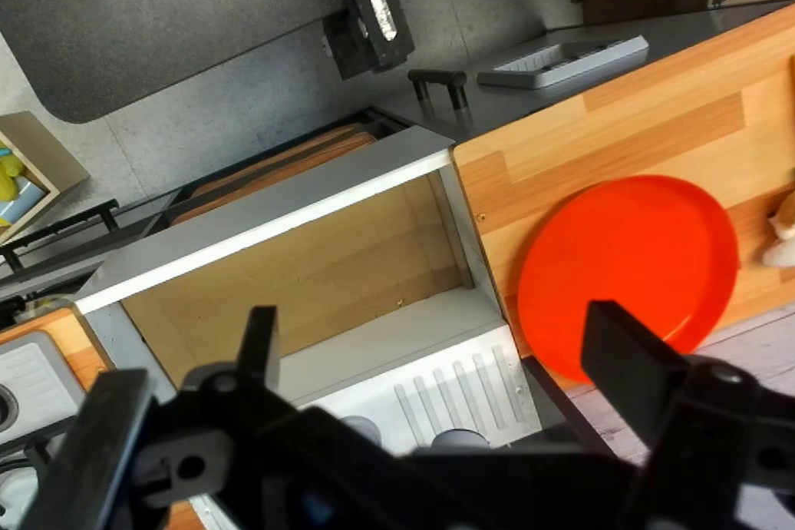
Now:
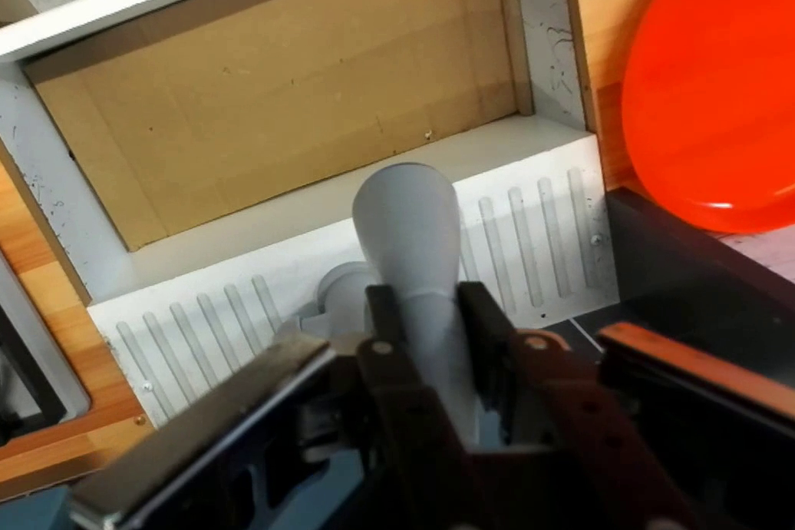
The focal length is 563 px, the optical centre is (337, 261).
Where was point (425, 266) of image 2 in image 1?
hidden
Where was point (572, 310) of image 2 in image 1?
[509, 437]
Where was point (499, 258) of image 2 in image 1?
[451, 405]
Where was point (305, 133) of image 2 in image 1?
[309, 310]
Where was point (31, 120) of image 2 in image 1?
[119, 327]
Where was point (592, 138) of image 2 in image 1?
[506, 326]
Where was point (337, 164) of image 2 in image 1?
[334, 328]
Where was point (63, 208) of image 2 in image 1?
hidden
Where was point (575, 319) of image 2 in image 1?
[511, 444]
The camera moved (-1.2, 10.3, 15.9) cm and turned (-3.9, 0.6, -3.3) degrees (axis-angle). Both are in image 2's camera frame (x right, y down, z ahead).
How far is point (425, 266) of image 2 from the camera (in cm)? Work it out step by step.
In image 1: hidden, so can't triangulate
Depth ~ 16.6 cm
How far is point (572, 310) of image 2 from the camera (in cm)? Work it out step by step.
In image 1: (509, 437)
Lens distortion: small
Corrected for the turn = (509, 437) rotated by (3.9, -0.6, 3.3) degrees = (490, 404)
Parallax in y = 404 - 310 = 94 px
Pixels from centre = 404 - 261 = 143 px
Depth = (focal length * move down - pixels from centre * move ahead) / parallax = (563 * 10.3 - 143 * 15.9) / 94 = (5798.9 - 2273.7) / 94 = 3525.2 / 94 = 37.5 cm
